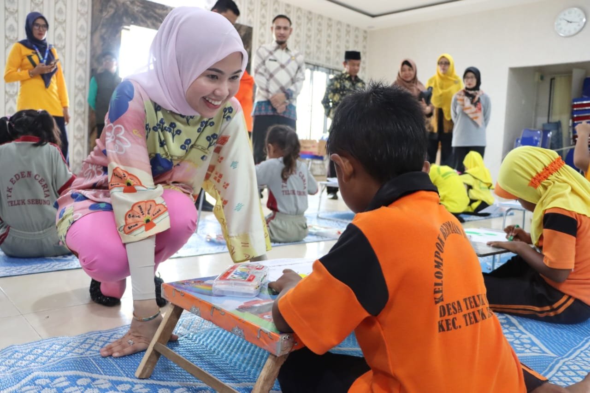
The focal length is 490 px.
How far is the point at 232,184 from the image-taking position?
1.57 m

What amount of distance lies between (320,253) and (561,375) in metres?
1.58

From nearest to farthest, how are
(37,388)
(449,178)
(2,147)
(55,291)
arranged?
(37,388) < (55,291) < (2,147) < (449,178)

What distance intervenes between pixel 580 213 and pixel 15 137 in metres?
2.50

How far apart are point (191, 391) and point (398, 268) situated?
27.6 inches

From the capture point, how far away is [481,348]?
0.82 metres

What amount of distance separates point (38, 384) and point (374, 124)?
1.02 metres

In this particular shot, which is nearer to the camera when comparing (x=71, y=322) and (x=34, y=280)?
(x=71, y=322)

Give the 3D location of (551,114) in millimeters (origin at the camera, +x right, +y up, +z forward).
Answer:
(4442, 1418, 8484)

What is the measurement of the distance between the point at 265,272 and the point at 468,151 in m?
4.47

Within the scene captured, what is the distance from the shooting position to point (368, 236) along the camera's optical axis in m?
0.78

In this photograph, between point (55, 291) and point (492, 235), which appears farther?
point (492, 235)

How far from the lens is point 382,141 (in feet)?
2.84

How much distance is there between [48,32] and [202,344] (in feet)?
18.1

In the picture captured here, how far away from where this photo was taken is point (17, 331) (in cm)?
152

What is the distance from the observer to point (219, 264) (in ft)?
8.05

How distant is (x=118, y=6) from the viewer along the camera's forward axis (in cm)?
605

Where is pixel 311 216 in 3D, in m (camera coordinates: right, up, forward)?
(0.15, -0.17, 4.25)

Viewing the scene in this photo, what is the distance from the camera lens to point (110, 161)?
1.32 meters

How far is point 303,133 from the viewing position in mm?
8789

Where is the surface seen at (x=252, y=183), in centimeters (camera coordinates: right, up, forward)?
(-14, 4, 160)

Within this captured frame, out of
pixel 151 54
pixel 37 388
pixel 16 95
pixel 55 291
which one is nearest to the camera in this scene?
pixel 37 388
